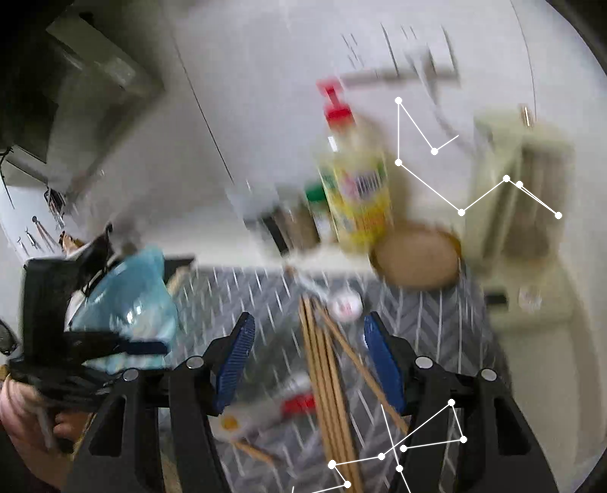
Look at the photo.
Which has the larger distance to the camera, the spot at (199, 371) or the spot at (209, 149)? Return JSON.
{"result": "spot at (209, 149)"}
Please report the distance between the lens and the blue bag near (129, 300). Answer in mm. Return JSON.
{"result_mm": 432}
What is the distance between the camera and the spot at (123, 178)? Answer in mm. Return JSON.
{"result_mm": 545}
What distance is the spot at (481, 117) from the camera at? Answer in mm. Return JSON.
{"result_mm": 220}
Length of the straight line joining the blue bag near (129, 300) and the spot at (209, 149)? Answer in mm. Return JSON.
{"result_mm": 394}
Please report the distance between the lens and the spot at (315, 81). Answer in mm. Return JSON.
{"result_mm": 273}
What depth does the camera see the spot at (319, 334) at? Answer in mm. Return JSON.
{"result_mm": 292}
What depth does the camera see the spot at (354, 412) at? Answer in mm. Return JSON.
{"result_mm": 207}
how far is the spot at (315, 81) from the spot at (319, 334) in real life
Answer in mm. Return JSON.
{"result_mm": 360}
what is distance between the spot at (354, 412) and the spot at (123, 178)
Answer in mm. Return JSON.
{"result_mm": 844}
